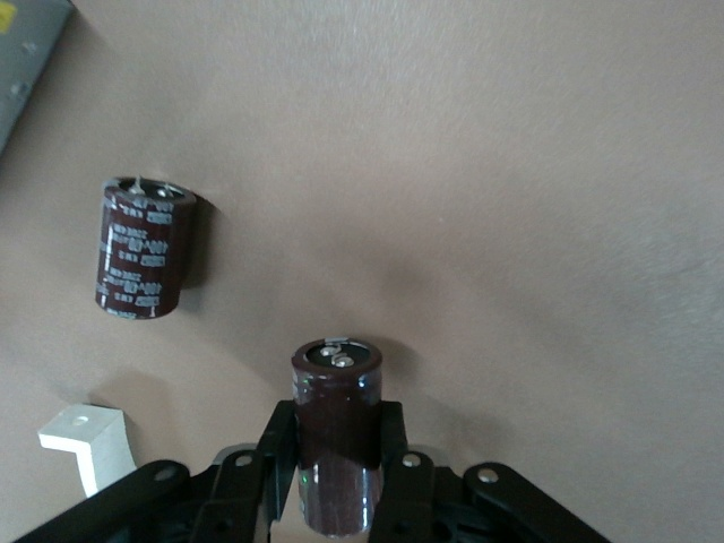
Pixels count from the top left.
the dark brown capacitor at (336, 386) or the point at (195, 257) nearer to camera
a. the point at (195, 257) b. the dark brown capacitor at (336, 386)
b. the dark brown capacitor at (336, 386)
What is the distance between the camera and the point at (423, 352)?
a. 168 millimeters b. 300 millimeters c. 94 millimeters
a. 168 millimeters
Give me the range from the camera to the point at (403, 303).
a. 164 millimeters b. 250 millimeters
a. 164 millimeters
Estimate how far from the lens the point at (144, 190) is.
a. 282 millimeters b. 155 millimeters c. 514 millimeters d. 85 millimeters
b. 155 millimeters
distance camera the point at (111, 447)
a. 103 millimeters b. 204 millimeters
b. 204 millimeters
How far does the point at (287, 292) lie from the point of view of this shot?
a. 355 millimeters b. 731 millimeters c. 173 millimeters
c. 173 millimeters
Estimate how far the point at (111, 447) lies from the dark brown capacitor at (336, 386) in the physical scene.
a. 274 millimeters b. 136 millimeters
b. 136 millimeters
